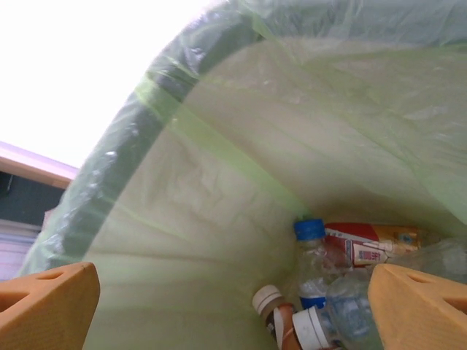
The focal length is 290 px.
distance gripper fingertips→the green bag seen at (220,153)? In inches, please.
4.2 inches.
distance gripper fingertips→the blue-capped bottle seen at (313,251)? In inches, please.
8.5 inches.
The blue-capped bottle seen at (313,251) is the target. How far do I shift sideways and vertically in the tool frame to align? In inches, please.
Right 3.1 inches and down 5.1 inches.
